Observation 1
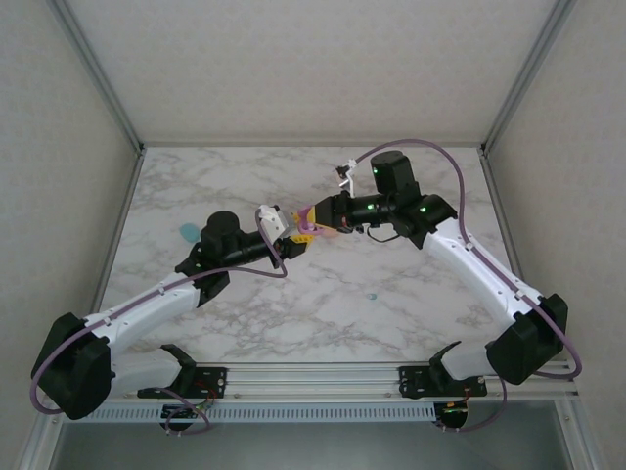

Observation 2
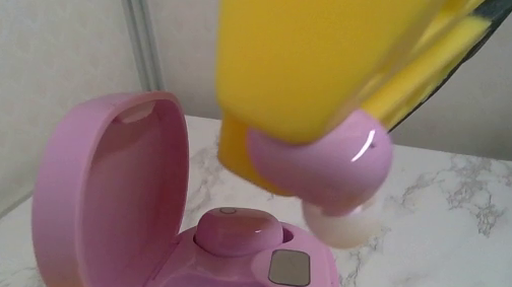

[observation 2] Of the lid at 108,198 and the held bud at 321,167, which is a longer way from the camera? The lid.
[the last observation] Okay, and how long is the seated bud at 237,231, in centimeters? ~2.1 centimeters.
